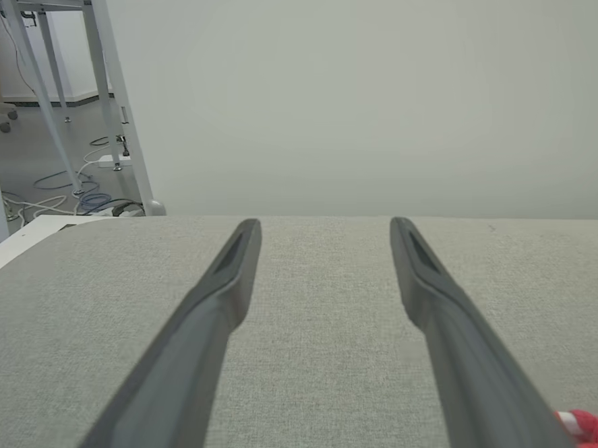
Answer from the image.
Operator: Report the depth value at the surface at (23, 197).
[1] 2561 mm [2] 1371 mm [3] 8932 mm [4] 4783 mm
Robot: 2
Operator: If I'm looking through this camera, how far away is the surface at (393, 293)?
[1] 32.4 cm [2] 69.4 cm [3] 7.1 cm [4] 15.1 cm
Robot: 1
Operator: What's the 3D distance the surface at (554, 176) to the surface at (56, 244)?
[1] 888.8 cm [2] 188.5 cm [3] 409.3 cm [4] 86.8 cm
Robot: 4
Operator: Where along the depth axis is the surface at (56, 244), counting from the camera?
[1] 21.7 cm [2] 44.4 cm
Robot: 2
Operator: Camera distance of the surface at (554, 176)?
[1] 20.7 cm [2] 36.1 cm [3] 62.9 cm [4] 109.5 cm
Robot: 3
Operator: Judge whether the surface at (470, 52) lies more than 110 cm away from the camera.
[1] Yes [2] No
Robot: 2
